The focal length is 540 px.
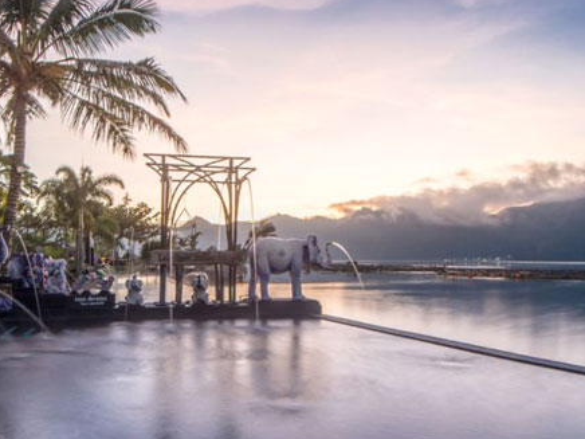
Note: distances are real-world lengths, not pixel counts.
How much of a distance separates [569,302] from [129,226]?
45387 millimetres

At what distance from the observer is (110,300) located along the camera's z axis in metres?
14.2

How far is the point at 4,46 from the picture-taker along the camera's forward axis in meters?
14.9

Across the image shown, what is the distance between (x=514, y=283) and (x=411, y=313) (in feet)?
162

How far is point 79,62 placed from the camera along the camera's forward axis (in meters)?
16.2

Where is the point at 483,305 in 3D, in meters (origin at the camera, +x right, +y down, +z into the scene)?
(12.17, 5.58, 36.67)

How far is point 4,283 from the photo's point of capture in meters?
13.8

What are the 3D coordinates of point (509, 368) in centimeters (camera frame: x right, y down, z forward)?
(325, 227, 866)

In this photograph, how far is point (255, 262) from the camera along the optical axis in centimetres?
1658

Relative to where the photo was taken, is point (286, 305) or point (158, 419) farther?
point (286, 305)

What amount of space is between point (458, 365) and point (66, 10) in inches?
568

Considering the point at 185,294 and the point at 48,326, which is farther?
the point at 185,294

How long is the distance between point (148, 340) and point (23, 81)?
31.9ft

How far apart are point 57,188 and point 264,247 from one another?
3294 centimetres

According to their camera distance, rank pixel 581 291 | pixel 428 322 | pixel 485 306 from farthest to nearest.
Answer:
pixel 581 291 → pixel 485 306 → pixel 428 322

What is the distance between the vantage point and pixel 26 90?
15.8 m

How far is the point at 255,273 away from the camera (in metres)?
16.6

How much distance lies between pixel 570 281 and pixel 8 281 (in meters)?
83.1

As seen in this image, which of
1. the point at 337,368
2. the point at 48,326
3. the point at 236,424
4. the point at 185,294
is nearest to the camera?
the point at 236,424

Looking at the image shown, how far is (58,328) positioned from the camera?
1241 cm

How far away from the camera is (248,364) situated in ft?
27.3

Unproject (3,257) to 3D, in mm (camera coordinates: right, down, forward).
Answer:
(-7835, 1023, 13946)

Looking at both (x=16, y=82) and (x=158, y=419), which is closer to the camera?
(x=158, y=419)
